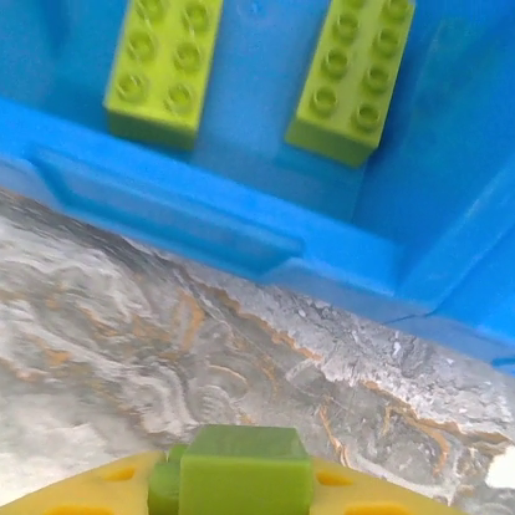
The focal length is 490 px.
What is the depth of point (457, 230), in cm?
11.2
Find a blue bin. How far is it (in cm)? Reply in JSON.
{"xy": [450, 236], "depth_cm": 11.3}
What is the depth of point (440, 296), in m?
0.13
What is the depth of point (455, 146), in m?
0.13
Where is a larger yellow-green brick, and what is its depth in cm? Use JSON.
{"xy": [342, 111], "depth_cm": 17.3}
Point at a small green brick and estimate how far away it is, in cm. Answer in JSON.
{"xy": [245, 475], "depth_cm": 7.5}
